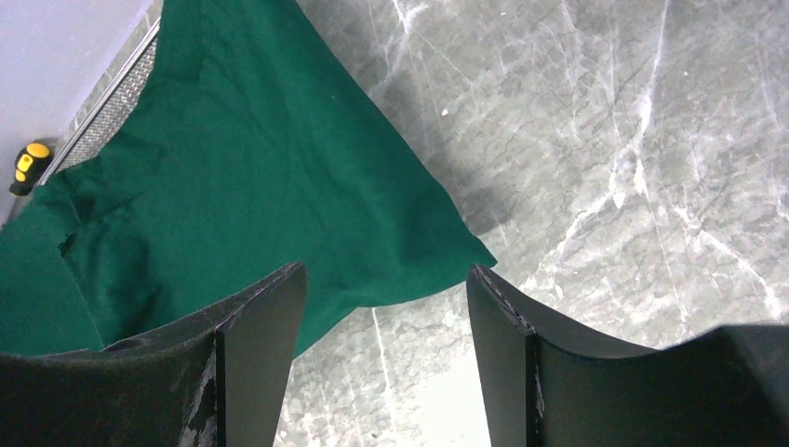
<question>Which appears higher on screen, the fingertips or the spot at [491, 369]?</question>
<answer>The fingertips are higher in the picture.</answer>
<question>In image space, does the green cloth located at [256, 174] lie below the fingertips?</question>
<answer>No.</answer>
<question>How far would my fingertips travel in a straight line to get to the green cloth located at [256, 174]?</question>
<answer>The Euclidean distance from the gripper fingertips to the green cloth is 23.5 cm.</answer>
